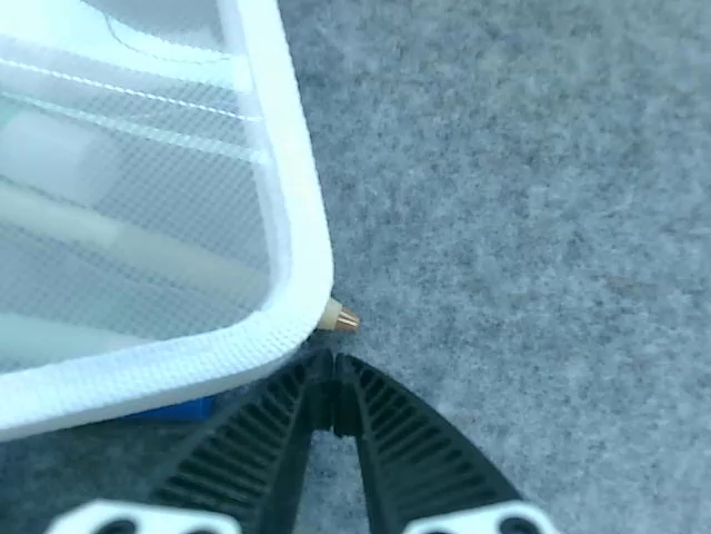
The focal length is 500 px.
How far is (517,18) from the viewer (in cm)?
15.4

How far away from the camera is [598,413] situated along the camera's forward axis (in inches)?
5.33

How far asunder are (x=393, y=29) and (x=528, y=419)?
0.394 ft

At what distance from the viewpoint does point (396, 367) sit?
0.449ft

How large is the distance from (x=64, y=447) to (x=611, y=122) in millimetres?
177

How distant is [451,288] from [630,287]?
50 mm

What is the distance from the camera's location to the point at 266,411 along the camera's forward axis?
99mm

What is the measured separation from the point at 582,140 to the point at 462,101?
0.121 ft

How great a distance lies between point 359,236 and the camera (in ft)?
0.467

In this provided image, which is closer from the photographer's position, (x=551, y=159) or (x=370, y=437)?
(x=370, y=437)

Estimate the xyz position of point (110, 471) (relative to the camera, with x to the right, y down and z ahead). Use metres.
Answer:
(-0.067, 0.053, 0.131)

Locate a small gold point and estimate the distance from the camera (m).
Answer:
(339, 317), 0.132 m

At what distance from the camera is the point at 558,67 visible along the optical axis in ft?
0.497

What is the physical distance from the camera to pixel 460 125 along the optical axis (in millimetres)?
148

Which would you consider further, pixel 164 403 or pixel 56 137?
pixel 56 137

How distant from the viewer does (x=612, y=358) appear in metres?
0.138

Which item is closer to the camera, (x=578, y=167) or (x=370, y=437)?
(x=370, y=437)

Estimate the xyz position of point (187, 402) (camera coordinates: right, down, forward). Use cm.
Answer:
(-4.6, 3.4, 12.8)
